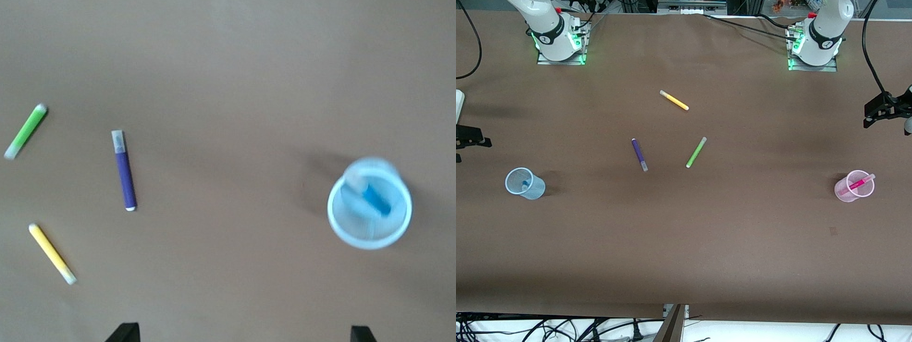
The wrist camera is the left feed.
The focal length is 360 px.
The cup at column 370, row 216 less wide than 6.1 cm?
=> No.
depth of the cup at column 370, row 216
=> Somewhere near 0.482 m.
